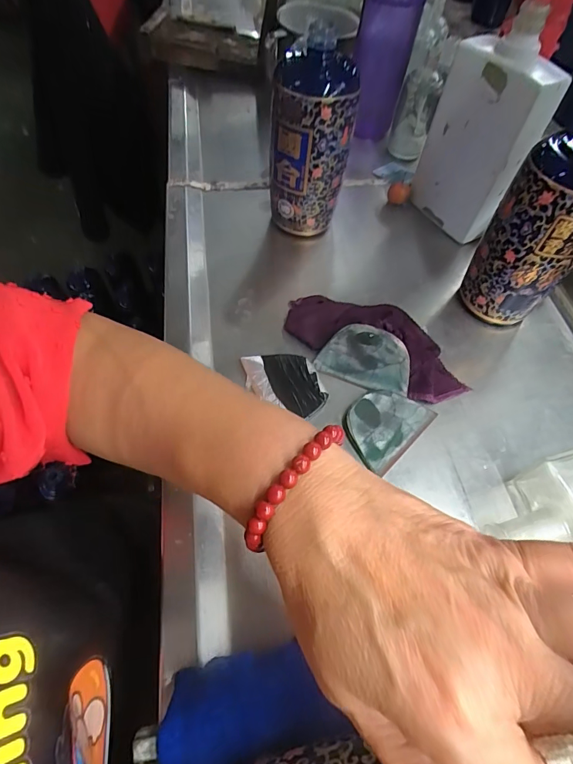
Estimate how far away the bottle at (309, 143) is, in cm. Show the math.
Edge pixels: (320, 22), (305, 238)
Actual size: about 22.9 cm
Size in pixels = sqrt((320 - 305)^2 + (238 - 22)^2) = 217 px
Focal length: about 420 px
Depth = focal length * actual size / size in pixels = 420 * 22.9 / 217 = 44.3 cm
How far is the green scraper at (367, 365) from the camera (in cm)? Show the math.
Edge pixels: (315, 357), (407, 390)
Actual size: about 9.0 cm
Size in pixels = sqrt((407 - 315)^2 + (390 - 357)^2) = 98 px
Depth = focal length * actual size / size in pixels = 420 * 9.0 / 98 = 38.6 cm
